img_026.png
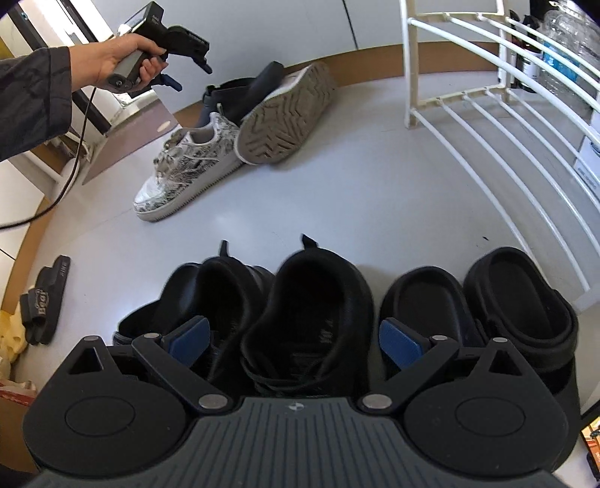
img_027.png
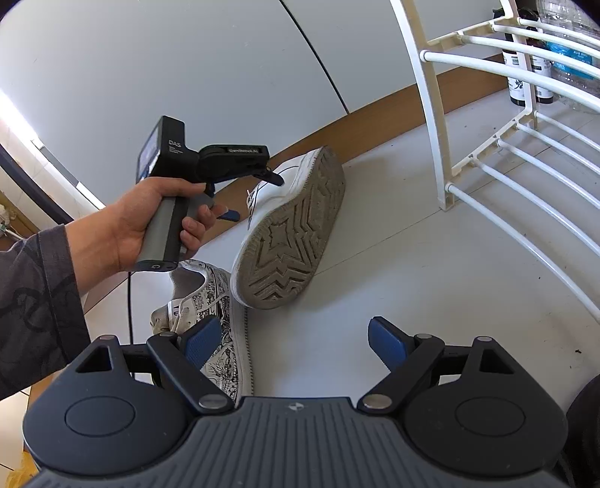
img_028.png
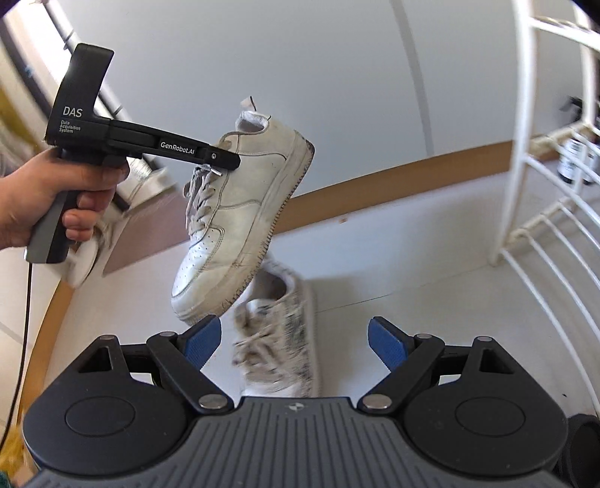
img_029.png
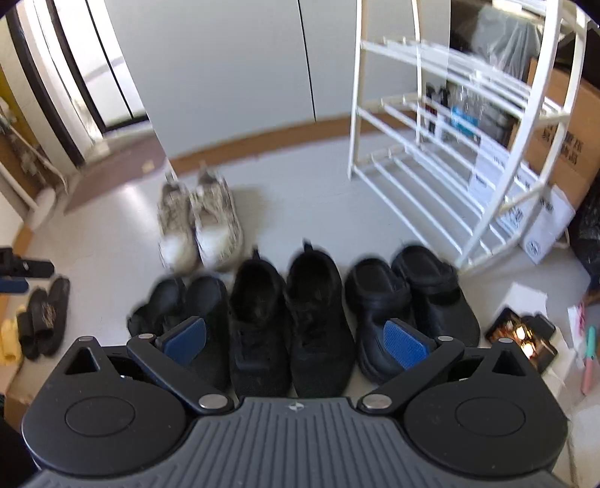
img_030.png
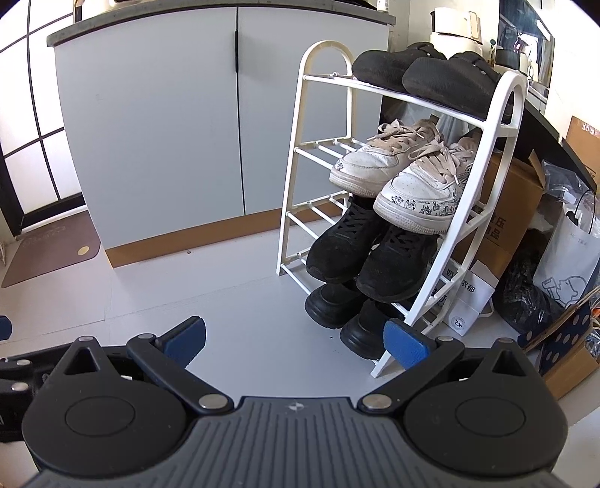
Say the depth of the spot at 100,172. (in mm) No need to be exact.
Estimated at 611 mm.
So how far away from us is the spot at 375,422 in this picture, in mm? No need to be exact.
I'd estimate 51 mm.
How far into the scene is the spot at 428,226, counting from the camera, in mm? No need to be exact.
It's about 340 mm away.
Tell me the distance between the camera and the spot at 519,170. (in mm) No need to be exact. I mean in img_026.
I'd say 335 mm.
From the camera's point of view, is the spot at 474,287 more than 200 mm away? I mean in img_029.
Yes
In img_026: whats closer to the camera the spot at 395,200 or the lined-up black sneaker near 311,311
The lined-up black sneaker near 311,311, it seems.
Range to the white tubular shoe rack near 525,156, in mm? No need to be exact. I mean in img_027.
Estimated at 271 mm.
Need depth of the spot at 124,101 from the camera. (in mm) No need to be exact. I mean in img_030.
Around 530 mm.
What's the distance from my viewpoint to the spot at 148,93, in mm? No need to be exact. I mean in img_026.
Looks like 1157 mm.
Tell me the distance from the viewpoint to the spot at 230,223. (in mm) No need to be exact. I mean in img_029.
Approximately 660 mm.
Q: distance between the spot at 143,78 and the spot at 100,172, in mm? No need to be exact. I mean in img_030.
That's roughly 284 mm.
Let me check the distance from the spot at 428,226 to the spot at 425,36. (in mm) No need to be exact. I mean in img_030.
It comes to 1453 mm.
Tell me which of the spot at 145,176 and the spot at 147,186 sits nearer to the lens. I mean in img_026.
Closer: the spot at 147,186
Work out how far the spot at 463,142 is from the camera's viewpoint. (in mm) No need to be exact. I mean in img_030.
412 mm from the camera.
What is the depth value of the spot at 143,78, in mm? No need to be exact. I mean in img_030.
It's roughly 517 mm from the lens.
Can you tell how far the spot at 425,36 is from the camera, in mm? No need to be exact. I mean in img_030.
About 1055 mm.
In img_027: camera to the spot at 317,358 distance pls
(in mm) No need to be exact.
Its depth is about 319 mm.
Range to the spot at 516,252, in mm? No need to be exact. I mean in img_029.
The camera is 552 mm from the spot at 516,252.
